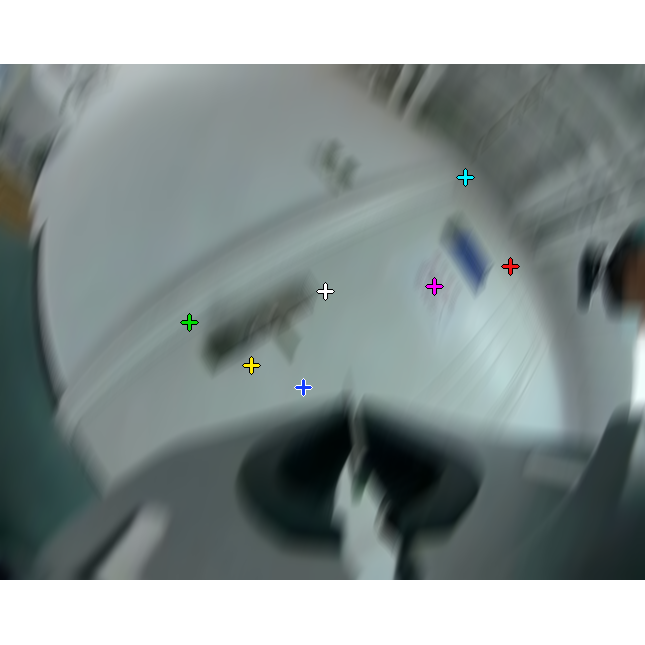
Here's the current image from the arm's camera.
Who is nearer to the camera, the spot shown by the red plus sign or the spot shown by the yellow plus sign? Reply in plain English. Between the spot shown by the yellow plus sign and the spot shown by the red plus sign, the nearer to the camera turns out to be the spot shown by the yellow plus sign.
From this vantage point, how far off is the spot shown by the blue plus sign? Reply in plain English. The distance between the lens and the spot shown by the blue plus sign is 47.5 cm.
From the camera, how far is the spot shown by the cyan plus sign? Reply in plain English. The spot shown by the cyan plus sign lies at roughly 62.5 cm from the camera.
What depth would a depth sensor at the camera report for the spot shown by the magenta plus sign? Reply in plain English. The photo places the spot shown by the magenta plus sign at a depth of 53.9 cm.
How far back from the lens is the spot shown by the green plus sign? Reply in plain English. Seen from the camera, the spot shown by the green plus sign lies at a depth of 46.4 cm.
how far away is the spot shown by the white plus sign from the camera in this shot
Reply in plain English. Seen from the camera, the spot shown by the white plus sign lies at a depth of 50.7 cm.
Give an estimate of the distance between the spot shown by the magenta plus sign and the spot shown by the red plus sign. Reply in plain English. The distance from the spot shown by the magenta plus sign to the spot shown by the red plus sign is 49.5 cm.
